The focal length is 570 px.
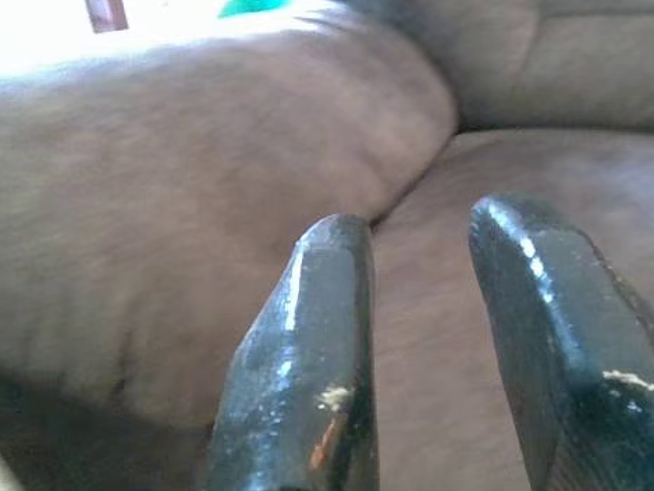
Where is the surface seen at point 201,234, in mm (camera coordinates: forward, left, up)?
(273, 60, 6)

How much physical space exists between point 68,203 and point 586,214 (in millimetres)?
324

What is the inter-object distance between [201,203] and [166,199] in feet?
0.056

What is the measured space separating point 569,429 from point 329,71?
0.432m

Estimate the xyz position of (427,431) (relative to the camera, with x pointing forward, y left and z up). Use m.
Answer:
(0.274, -0.050, -0.092)

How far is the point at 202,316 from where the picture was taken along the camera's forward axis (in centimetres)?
26.0

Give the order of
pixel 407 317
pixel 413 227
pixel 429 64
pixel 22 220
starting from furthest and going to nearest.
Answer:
pixel 429 64
pixel 413 227
pixel 407 317
pixel 22 220

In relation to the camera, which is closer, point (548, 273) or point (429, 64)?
point (548, 273)

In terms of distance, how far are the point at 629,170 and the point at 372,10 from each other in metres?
0.363

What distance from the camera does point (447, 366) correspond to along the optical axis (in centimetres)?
29.4

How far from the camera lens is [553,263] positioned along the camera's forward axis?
0.219ft

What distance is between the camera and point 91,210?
0.837 feet

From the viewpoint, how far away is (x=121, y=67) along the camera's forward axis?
33.8cm

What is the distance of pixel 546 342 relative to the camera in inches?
2.46

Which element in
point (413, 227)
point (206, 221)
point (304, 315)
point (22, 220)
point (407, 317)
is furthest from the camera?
point (413, 227)

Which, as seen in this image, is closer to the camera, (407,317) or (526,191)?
(407,317)

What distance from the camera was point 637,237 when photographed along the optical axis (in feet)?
1.153

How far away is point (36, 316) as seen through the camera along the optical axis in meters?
0.246

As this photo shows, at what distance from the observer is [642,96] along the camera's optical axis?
0.575 meters

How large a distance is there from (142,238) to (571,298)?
224 mm

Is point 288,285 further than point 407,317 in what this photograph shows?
No

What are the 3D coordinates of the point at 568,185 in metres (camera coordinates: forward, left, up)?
(0.433, -0.193, 0.048)

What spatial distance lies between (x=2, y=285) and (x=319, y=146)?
201mm
